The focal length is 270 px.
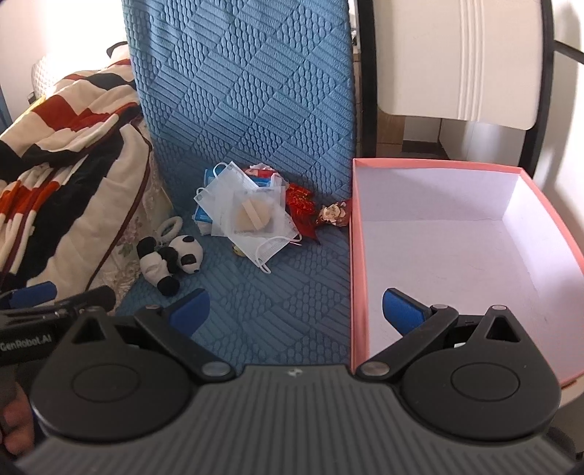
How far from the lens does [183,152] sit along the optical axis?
408 millimetres

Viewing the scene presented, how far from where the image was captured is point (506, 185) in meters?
0.34

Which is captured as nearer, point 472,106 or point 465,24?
point 465,24

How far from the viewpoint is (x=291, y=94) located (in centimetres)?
32.4

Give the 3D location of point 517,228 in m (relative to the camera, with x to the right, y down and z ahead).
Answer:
(0.369, 0.001, 0.344)

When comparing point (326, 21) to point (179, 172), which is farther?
point (179, 172)

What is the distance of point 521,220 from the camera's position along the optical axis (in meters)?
0.33

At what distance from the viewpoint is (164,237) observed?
0.48 metres

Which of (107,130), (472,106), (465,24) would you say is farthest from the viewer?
(107,130)

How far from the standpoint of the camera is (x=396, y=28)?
255 millimetres

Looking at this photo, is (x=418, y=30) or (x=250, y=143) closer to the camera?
(x=418, y=30)

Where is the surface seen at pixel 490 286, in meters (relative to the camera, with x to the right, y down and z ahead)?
(0.298, 0.089, 0.333)

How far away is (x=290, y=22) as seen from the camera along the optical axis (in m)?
0.27

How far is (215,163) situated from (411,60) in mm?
327

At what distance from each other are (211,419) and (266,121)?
365 millimetres

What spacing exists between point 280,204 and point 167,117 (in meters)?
0.23

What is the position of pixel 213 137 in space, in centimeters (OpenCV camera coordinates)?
(-12.7, -13.9, 38.4)

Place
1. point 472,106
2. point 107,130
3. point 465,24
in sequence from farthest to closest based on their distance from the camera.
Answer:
1. point 107,130
2. point 472,106
3. point 465,24

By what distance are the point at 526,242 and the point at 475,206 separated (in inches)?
4.35

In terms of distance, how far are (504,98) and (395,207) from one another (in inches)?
9.67

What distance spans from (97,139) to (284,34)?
1.229 feet

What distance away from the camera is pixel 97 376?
0.04m

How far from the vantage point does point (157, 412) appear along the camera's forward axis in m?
0.04
